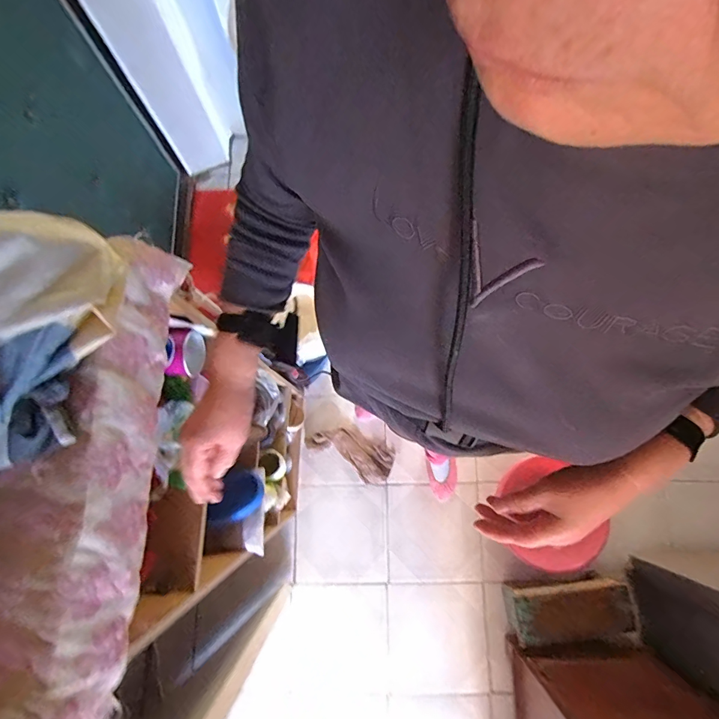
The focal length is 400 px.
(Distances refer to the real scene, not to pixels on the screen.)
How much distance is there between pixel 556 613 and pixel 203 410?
1.19 meters

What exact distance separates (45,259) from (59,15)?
1.13 metres

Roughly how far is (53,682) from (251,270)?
0.40m

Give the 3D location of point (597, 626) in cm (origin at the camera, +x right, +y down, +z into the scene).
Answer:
(63.9, 71.8, 108.4)

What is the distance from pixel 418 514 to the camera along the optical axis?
132.9cm

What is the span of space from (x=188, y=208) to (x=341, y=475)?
3.783ft

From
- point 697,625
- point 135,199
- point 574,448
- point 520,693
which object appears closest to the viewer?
point 574,448

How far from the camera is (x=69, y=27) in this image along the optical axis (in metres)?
1.02

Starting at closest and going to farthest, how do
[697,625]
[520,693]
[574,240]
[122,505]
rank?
[574,240], [122,505], [697,625], [520,693]

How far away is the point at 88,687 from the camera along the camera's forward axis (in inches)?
13.21

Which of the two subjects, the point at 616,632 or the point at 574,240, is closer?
the point at 574,240

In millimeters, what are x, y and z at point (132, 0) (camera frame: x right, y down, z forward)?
(-695, -1102, 1238)

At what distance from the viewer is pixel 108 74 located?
3.864 feet

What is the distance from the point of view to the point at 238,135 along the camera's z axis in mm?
1668

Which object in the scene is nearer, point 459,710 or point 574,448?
point 574,448

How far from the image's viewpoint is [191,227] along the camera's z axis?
1.52 meters

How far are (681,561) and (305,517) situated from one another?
4.252 feet

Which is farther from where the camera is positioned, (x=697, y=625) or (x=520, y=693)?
(x=520, y=693)

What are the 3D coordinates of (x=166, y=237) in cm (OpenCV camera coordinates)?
(-76.6, -48.2, 160.1)

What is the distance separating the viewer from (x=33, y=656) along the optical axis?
31.6 centimetres

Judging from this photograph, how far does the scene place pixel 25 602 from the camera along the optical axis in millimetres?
323

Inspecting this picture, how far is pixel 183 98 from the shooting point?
4.775ft

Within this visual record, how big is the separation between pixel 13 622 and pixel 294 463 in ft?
3.34
